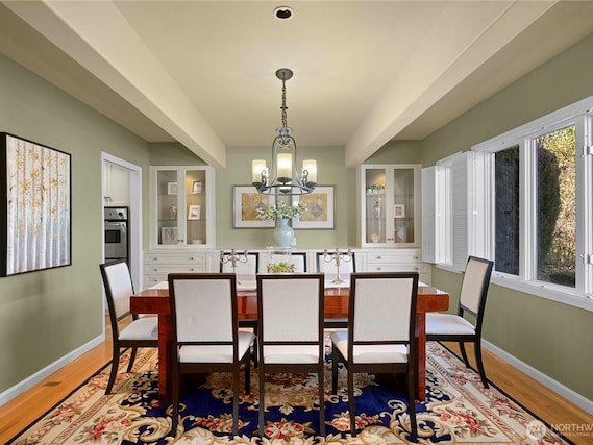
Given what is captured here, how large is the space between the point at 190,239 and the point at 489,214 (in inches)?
154

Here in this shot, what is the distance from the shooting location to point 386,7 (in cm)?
207

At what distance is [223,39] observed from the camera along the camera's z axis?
2.37 meters

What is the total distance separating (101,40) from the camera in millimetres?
1905

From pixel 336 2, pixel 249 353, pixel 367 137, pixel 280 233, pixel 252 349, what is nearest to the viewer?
pixel 336 2

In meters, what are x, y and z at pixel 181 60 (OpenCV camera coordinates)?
(-0.85, -1.20, 2.66)

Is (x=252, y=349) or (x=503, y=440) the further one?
(x=252, y=349)

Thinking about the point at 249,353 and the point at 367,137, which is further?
the point at 367,137

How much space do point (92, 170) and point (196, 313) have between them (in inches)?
94.4

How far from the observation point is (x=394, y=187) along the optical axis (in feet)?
17.3

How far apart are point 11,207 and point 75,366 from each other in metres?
1.52

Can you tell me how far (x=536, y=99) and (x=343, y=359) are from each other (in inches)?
97.3

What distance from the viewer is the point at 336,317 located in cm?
268

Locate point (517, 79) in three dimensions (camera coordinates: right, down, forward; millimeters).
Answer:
(1834, -1186, 3039)

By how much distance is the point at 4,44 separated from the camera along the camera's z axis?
7.60 feet

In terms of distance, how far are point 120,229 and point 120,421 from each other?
10.4 feet

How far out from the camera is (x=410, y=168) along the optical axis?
5233 millimetres

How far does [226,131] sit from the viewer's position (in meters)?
4.63

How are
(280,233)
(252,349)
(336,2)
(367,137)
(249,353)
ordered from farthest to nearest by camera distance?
(280,233) → (367,137) → (252,349) → (249,353) → (336,2)

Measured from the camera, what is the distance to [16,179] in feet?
8.37

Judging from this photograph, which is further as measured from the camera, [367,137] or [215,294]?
[367,137]

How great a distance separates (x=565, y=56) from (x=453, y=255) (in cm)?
226

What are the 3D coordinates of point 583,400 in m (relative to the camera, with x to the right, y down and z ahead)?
(1.88, 1.17, 2.41)
